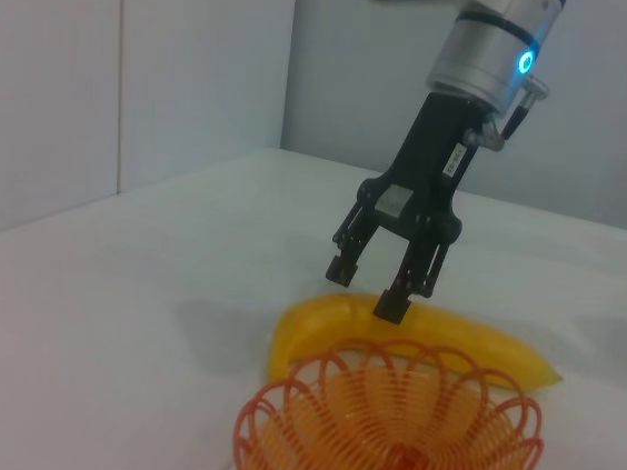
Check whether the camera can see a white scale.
No

Estimate the distance from the camera to the spot at x=33, y=447. Answer in metres.
0.343 m

Find the banana. Give the pixel, then the depth in metres.
x=466, y=347, 0.472 m

